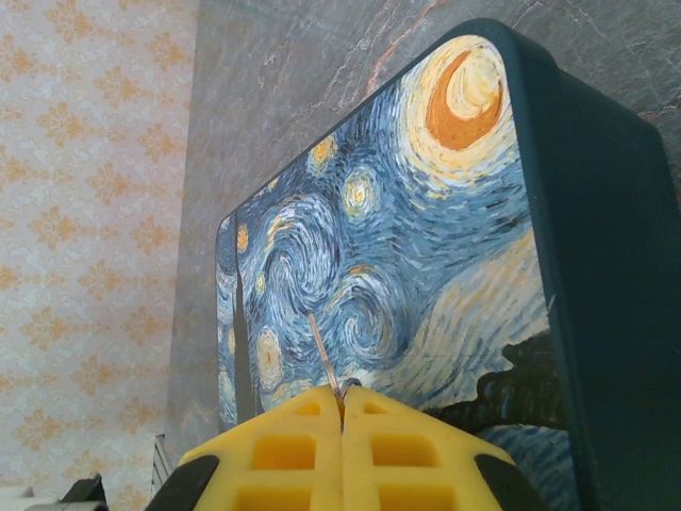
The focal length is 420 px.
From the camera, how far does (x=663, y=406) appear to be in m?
0.077

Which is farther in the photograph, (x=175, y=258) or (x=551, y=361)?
(x=175, y=258)

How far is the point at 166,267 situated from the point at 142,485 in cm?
35.5

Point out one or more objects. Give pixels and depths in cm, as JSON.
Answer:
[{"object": "key", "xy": [325, 357], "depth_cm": 12.3}]

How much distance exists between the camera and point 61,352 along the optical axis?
589 mm

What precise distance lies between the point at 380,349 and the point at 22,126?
0.653 meters

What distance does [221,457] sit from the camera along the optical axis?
6.4 centimetres

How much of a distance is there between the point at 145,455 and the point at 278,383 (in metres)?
0.657

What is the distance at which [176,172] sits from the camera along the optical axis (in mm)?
658

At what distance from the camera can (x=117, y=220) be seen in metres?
0.617

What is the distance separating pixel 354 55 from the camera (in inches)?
10.00

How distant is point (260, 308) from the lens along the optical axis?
0.163 meters

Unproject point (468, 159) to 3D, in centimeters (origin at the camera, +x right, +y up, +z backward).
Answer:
(2.5, 1.9, -8.4)

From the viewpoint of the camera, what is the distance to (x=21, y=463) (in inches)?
22.56

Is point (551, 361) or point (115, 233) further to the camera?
point (115, 233)

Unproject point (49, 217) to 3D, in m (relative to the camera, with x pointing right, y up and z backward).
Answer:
(-0.409, 0.047, -0.570)

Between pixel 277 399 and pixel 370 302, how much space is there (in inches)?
2.54

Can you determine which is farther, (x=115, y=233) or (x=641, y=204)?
(x=115, y=233)
